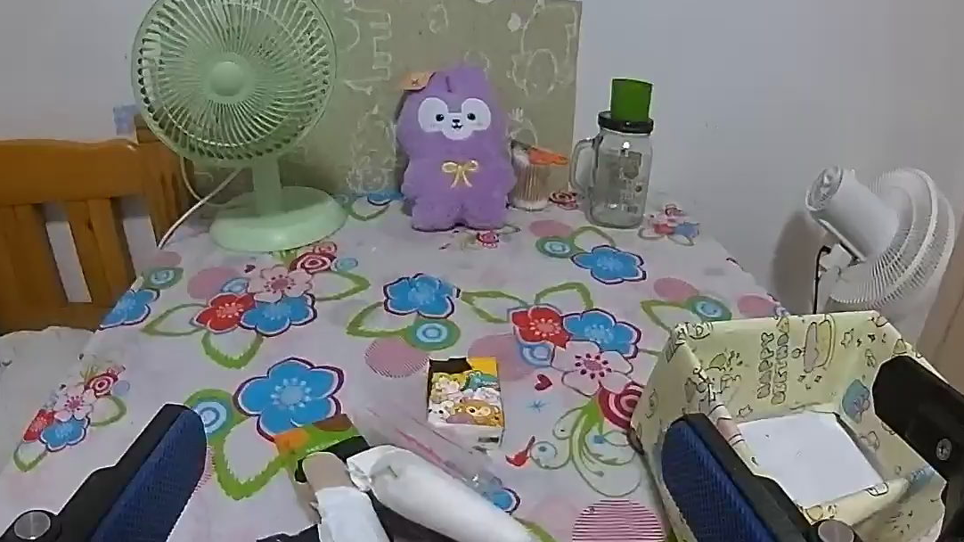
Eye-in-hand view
Drag the green fan horizontally toward the nearest side edge of the frame. Which of its sides is at the back, right or left? Answer in JSON.
=> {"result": "right"}
Turn the image a quarter turn anticlockwise: which of the green fan or the purple plush toy is then nearer the left-hand edge? Answer in JSON.
=> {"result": "the green fan"}
With y growing downward, would a filter keeping objects whose y is greater than the y of the green fan keep the purple plush toy? Answer in JSON.
=> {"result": "yes"}
If I crop a thin strip at a time from the right side, which of the purple plush toy or the green fan stays in the picture longer? Answer in JSON.
=> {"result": "the green fan"}
